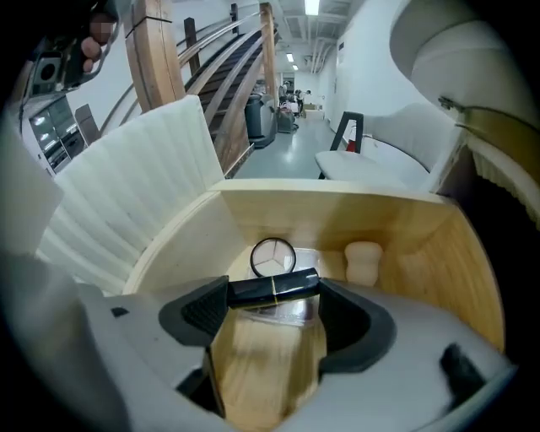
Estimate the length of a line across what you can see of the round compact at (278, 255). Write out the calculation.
True size ~ 4.7 cm
Endpoints: (250, 260), (295, 253)
Size in pixels = sqrt((295 - 250)**2 + (260 - 253)**2) = 46 px
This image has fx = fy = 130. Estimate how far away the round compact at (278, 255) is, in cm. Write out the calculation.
Distance = focal length * true size / size in pixels = 130 * 4.7 / 46 = 13.3 cm
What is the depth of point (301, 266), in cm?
13.8
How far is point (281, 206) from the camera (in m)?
0.103
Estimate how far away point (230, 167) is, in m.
1.189
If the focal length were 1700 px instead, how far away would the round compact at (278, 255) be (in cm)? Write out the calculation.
Distance = focal length * true size / size in pixels = 1700 * 4.7 / 46 = 173.7 cm
